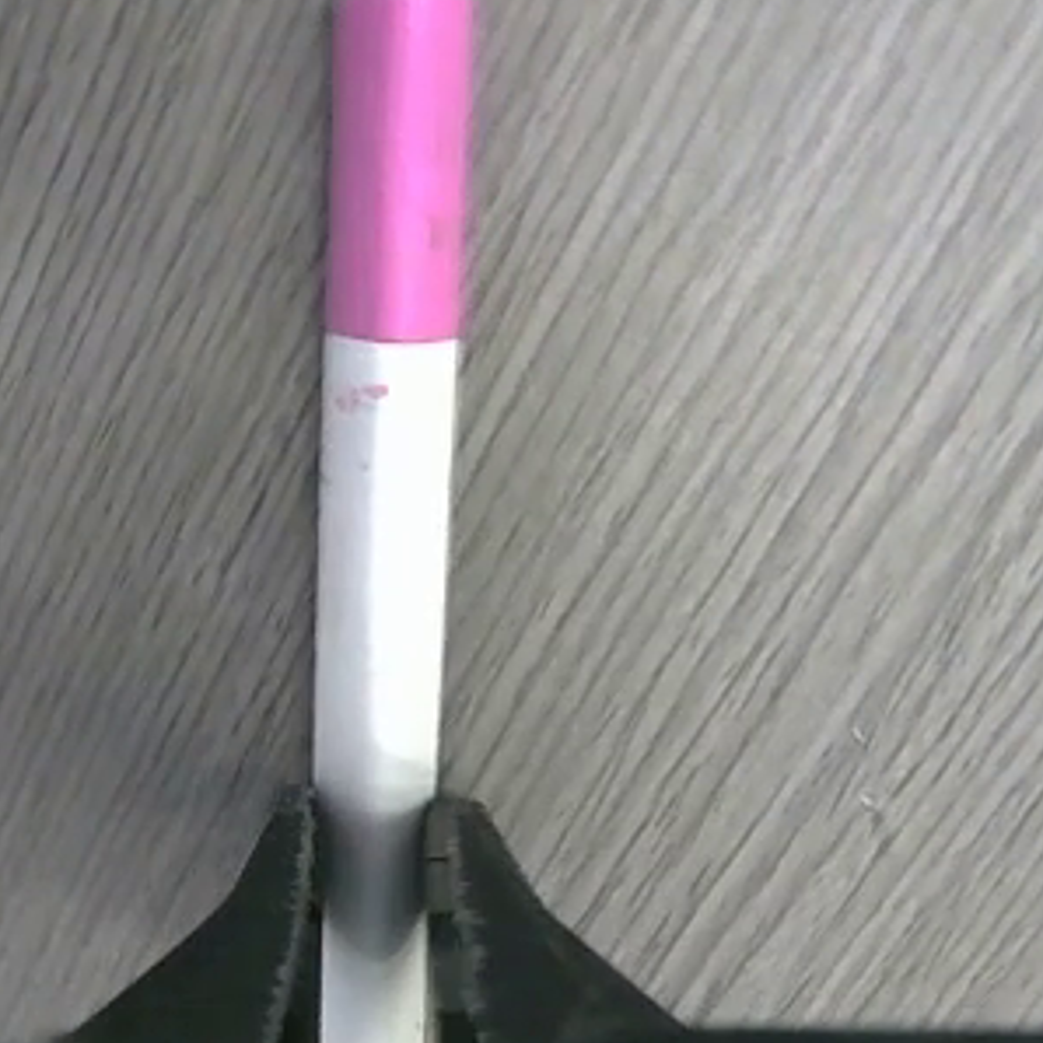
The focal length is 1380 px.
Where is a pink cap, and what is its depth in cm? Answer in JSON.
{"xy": [404, 33], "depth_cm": 11.9}
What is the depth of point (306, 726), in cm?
14.9
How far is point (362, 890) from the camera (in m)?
0.146
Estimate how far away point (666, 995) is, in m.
0.160
